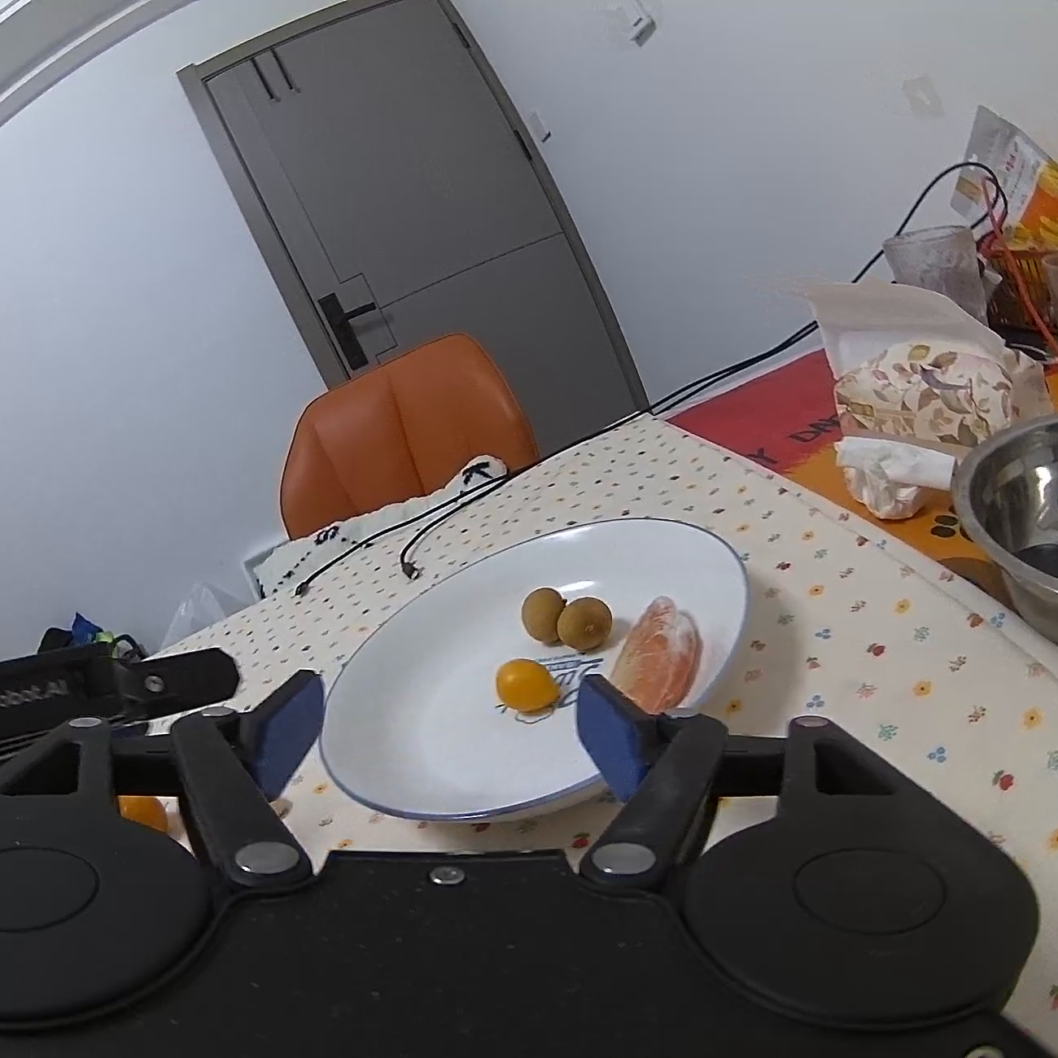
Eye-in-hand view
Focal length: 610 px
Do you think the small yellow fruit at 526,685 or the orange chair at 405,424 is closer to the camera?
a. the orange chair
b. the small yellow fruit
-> b
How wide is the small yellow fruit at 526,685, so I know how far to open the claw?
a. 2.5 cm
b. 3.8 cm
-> a
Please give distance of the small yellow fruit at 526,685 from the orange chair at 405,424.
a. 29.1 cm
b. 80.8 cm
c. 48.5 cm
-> b
